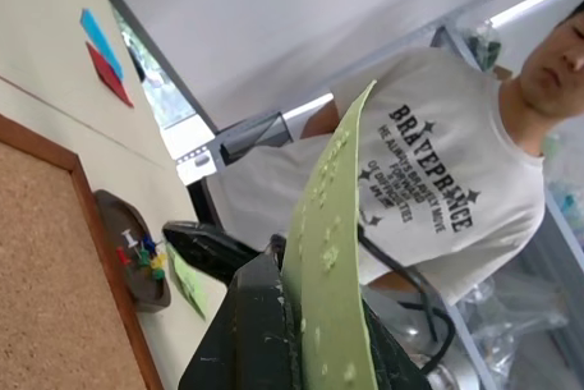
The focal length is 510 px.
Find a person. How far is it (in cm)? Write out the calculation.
Pixel: (441, 179)
Opposite edges: (395, 56), (528, 240)
Size in pixels = √((528 - 395)² + (240 - 56)²) = 227 px
Physical size ≈ 41.7 cm
Distance from the camera = focal length · physical size / size in pixels = 510 · 41.7 / 227 = 93.7 cm
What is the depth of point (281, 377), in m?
0.063
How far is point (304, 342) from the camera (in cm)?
6.9
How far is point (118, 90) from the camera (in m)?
0.582
